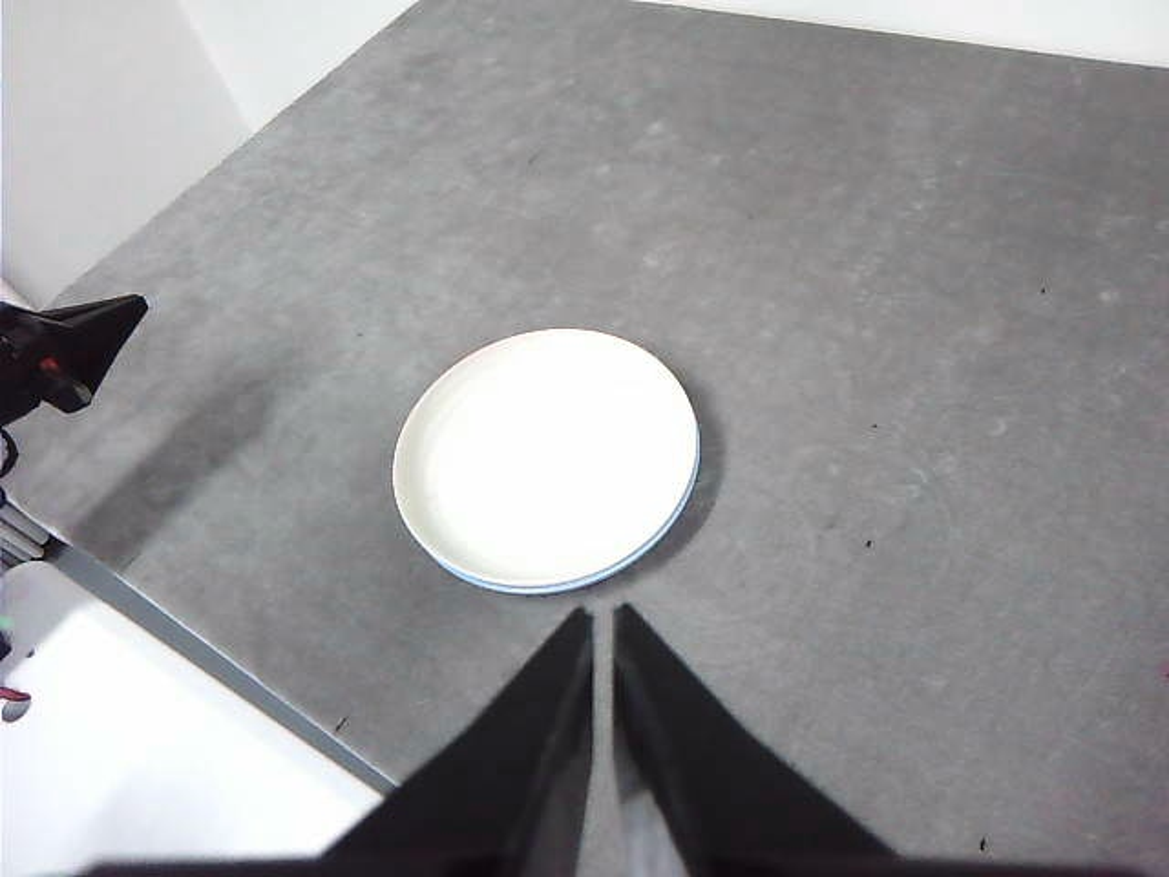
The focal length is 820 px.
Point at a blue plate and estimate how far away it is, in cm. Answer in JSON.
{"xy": [676, 501], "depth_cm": 51.2}
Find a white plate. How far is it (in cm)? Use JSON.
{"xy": [545, 454], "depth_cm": 56.0}
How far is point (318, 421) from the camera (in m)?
0.631
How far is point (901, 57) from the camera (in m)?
0.749
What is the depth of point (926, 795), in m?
0.408
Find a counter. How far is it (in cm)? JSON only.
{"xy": [912, 364], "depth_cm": 55.6}
